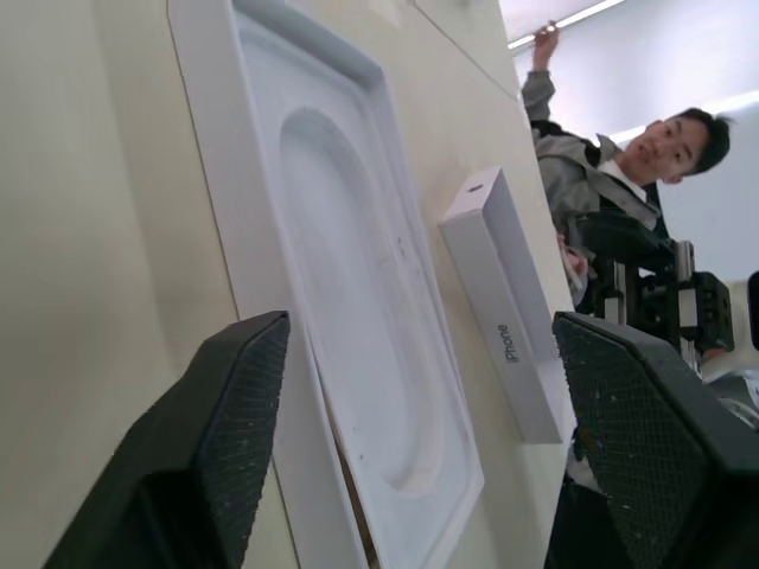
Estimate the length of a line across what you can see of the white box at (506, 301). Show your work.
True size ≈ 19.5 cm
Edge pixels: (466, 182), (554, 442)
Apparent size = √((554 - 466)² + (442 - 182)²) = 274 px
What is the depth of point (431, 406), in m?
0.198
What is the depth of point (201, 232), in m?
0.125
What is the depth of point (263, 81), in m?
0.149
